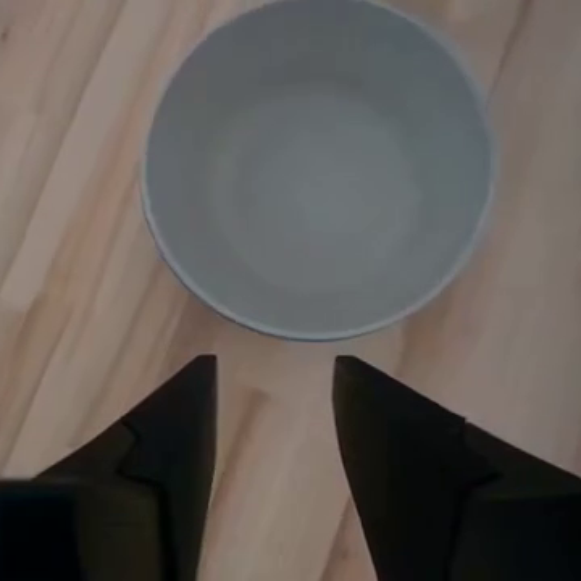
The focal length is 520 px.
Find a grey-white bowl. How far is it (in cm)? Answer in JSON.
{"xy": [317, 162], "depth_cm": 32.5}
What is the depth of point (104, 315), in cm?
34.3
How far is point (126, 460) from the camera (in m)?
0.063
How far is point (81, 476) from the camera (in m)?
0.060
